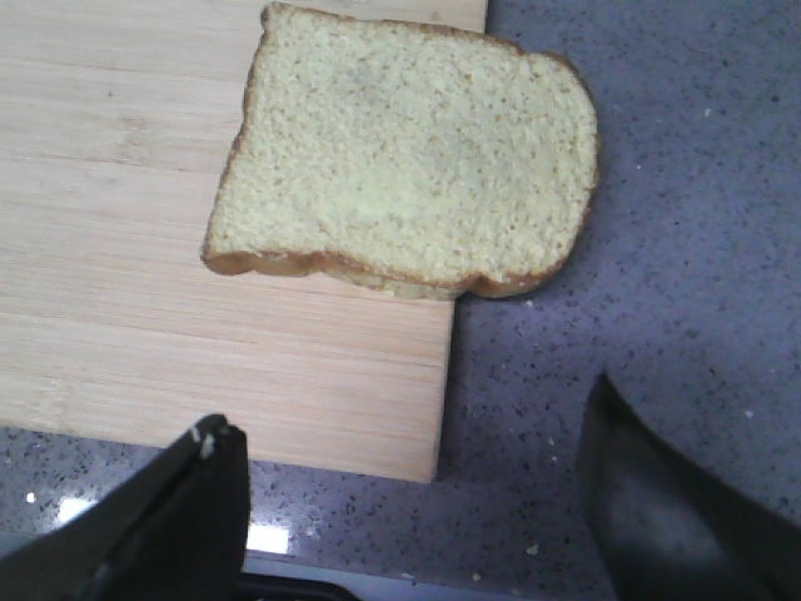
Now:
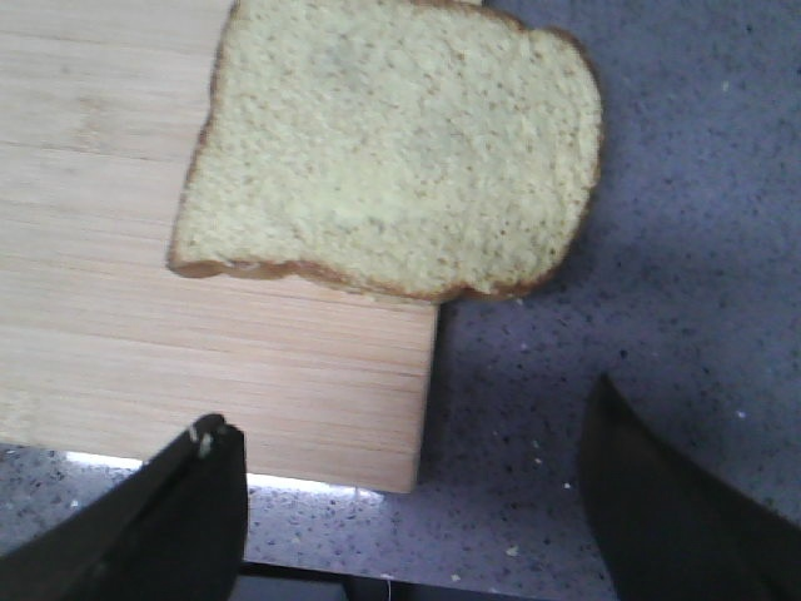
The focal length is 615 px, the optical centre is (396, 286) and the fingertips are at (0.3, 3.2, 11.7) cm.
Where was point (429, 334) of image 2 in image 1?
[446, 327]
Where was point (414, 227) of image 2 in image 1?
[431, 222]
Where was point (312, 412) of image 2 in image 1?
[334, 400]
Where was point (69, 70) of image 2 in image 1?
[114, 94]
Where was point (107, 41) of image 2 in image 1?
[149, 71]
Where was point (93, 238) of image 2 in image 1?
[131, 239]
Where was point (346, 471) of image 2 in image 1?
[367, 458]
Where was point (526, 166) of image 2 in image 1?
[530, 169]
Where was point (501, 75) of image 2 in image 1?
[504, 92]
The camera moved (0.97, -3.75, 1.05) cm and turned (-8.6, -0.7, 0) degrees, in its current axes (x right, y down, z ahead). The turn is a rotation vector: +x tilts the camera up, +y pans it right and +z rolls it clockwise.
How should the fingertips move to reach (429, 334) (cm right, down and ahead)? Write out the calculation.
Match in image 1: (446, 327)
Lens distortion: small
Without the rotation = (446, 327) rotated by (8.6, 0.7, 0) degrees = (454, 235)
Disparity in y = 235 − 334 = -99 px
Pixels from centre = 235 − 286 = -51 px
Depth = (focal length × move down − pixels from centre × move ahead) / disparity = (615 × (-3.75) − (-51) × 1.05) / (-99) = (-2306.25 − (-53.55)) / (-99) = -2252.7 / (-99) = 22.8 cm
Right of the camera = (x − centre x) × depth / focal length = (429 − 396) × 22.8 / 615 = 1.2 cm
Down from the camera = (y − centre y) × depth / focal length = (334 − 286) × 22.8 / 615 = 1.8 cm
Offset = (right, down, depth) − fingertips = (1.2, 1.8, 22.8) − (0.3, 3.2, 11.7) = (0.9, -1.4, 11.1) cm
Between the fingers? no
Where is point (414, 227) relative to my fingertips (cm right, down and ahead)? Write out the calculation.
Match in image 1: (431, 222)
Lens distortion: small
Without the rotation = (431, 222) rotated by (8.6, 0.7, 0) degrees = (440, 126)
Disparity in y = 126 − 227 = -101 px
Pixels from centre = 126 − 286 = -160 px
Depth = (focal length × move down − pixels from centre × move ahead) / disparity = (615 × (-3.75) − (-160) × 1.05) / (-101) = (-2306.25 − (-168)) / (-101) = -2138.25 / (-101) = 21.2 cm
Right of the camera = (x − centre x) × depth / focal length = (414 − 396) × 21.2 / 615 = 0.6 cm
Down from the camera = (y − centre y) × depth / focal length = (227 − 286) × 21.2 / 615 = -2.0 cm
Offset = (right, down, depth) − fingertips = (0.6, -2.0, 21.2) − (0.3, 3.2, 11.7) = (0.3, -5.2, 9.5) cm
Between the fingers? no
